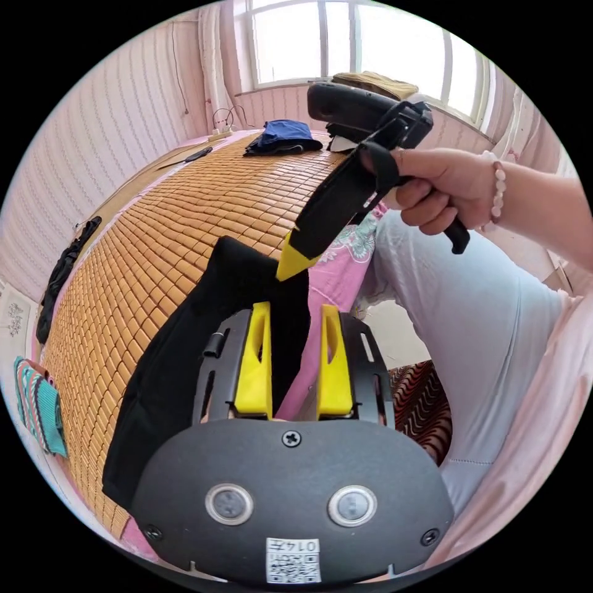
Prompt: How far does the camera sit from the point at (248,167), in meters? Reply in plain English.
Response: Seen from the camera, the point at (248,167) lies at a depth of 0.474m.

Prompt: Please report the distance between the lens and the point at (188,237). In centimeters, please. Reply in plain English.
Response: The camera is separated from the point at (188,237) by 32.0cm.

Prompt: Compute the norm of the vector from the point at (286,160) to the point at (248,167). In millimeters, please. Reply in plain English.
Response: The vector from the point at (286,160) to the point at (248,167) has a length of 135mm.

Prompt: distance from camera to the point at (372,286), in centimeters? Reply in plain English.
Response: In camera coordinates, the point at (372,286) has a depth of 40.9cm.

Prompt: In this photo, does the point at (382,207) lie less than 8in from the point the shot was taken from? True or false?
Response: False.

